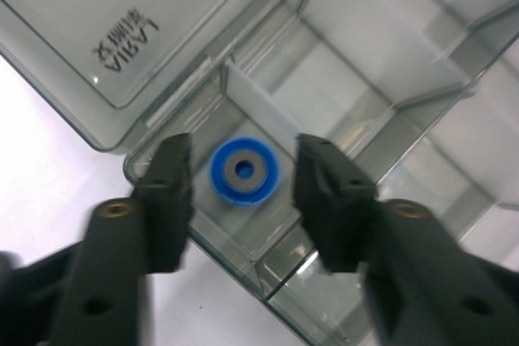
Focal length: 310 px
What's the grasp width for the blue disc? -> 0.027 m
